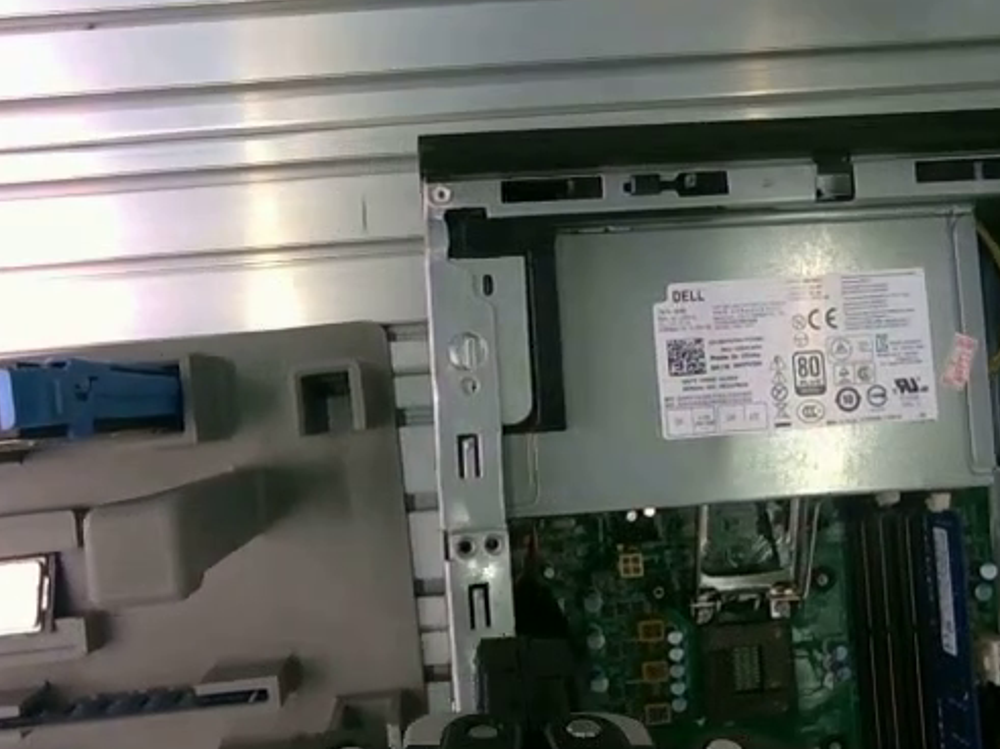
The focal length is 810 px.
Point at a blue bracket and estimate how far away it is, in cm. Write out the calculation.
Location: (76, 397)
Endpoints: (85, 362), (91, 435)
Size in pixels = √((91 − 85)² + (435 − 362)²) = 73 px
True size ≈ 2.4 cm
Depth = focal length × true size / size in pixels = 810 × 2.4 / 73 = 26.6 cm
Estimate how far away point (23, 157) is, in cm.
38.1
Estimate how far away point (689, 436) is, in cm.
22.1
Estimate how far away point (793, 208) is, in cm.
22.0
